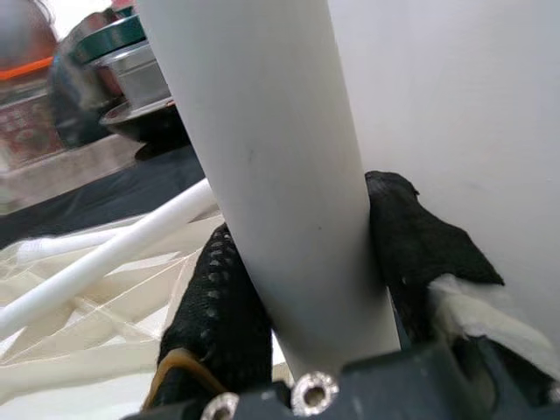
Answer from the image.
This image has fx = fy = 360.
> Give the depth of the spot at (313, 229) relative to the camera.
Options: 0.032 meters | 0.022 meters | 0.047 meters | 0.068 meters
0.068 meters
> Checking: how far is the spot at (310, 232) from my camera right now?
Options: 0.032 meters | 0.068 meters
0.068 meters
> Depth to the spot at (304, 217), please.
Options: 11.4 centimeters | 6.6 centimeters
6.6 centimeters
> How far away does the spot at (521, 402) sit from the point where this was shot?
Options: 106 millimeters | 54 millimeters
54 millimeters
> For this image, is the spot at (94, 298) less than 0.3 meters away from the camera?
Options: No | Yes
Yes
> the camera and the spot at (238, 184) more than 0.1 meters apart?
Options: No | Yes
No
